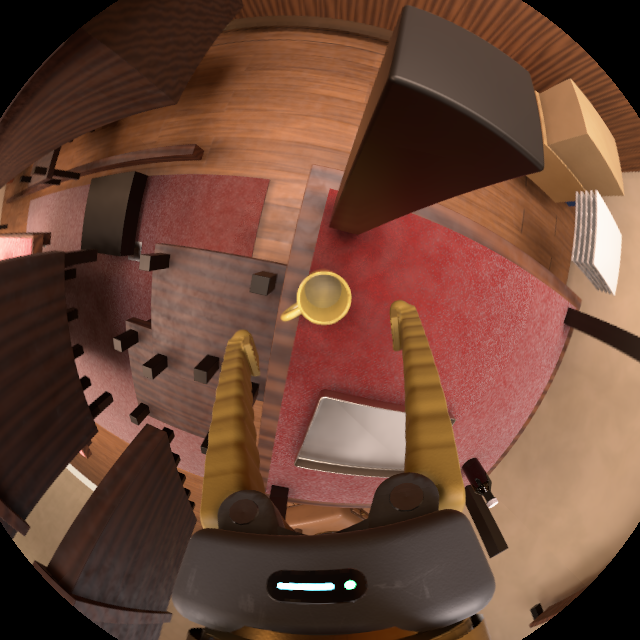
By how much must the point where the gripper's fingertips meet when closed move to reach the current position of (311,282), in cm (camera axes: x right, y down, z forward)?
(-1.6, -7.2, 11.9)

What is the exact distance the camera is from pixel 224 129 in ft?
2.810

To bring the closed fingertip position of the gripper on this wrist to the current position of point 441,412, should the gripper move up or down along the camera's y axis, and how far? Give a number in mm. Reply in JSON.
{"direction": "down", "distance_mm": 23}

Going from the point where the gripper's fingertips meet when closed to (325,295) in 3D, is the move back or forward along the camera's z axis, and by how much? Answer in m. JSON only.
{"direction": "forward", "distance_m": 0.125}

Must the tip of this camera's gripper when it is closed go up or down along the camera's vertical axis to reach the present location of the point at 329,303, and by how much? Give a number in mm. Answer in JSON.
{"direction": "up", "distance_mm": 40}

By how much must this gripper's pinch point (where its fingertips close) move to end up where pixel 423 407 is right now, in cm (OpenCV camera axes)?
(4.0, 2.2, -15.2)

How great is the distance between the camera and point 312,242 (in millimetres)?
340

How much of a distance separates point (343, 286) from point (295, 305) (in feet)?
0.263

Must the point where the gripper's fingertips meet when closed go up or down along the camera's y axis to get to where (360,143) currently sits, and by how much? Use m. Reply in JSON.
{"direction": "up", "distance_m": 0.079}

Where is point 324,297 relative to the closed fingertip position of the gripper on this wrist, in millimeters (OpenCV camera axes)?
(5, -49, 126)

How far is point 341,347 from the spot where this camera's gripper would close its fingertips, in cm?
16.5

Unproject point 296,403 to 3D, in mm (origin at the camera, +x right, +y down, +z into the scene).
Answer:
(-46, 164, 425)

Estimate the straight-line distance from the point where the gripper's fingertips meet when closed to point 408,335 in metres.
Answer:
0.101

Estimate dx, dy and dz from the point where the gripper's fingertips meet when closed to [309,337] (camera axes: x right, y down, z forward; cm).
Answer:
(-2.0, 1.6, 15.2)

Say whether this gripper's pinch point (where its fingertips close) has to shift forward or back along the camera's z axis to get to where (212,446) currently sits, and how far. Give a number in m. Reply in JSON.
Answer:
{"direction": "back", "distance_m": 0.153}

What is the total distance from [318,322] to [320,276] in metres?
0.088

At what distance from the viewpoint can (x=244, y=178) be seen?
3.080ft

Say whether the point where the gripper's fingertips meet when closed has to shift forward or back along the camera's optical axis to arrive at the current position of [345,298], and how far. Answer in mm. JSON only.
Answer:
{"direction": "forward", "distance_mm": 79}

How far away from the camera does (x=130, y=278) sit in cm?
106.8

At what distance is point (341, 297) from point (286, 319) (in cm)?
9.4
